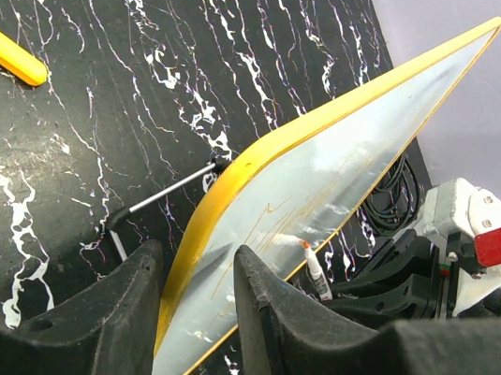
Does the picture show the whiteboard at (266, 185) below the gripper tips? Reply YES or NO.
NO.
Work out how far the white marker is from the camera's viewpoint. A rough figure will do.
I'd estimate 0.35 m.
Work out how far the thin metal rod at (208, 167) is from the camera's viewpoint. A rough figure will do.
I'd estimate 0.42 m.
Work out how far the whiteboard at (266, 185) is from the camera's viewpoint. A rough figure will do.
I'd estimate 0.13 m.
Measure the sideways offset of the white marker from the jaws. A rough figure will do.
That's 0.10 m to the right.
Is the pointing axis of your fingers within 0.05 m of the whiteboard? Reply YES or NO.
YES
